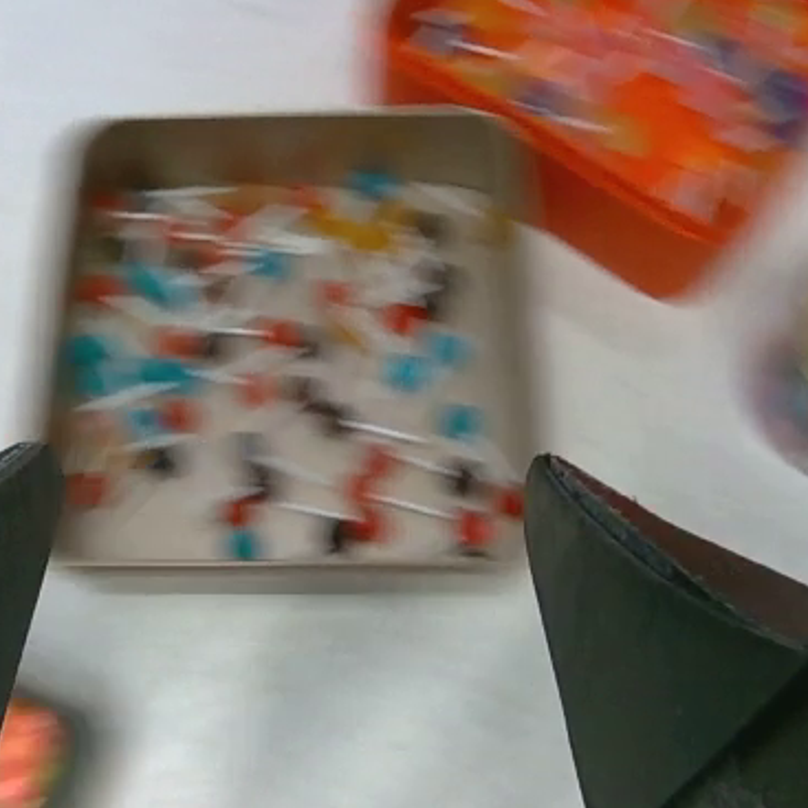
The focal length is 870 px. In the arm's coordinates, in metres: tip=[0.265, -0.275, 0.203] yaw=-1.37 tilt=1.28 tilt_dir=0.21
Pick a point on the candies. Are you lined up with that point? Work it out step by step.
Candies: at (278, 386)
Spot straight below the gripper: (325, 617)
Gap right in the image ≈ -0.020 m
Gap up in the image ≈ 0.093 m
Image right, in the arm's axes = (cos(yaw), sin(yaw)) = (cos(-1.37), sin(-1.37)) = (0.199, -0.980)
Image up, in the arm's axes = (-sin(yaw), cos(yaw)) = (0.980, 0.199)
Move = gap right * image right + gap up * image up = -0.020 * (0.199, -0.980) + 0.093 * (0.980, 0.199) = (0.087, 0.038) m
Target = tip + move = (0.265, -0.275) + (0.087, 0.038) = (0.352, -0.237) m
Length of the move = sqrt(0.087^2 + 0.038^2) = 0.095 m
Lined up (within 0.02 m)? 0.095 >= 0.02, so no
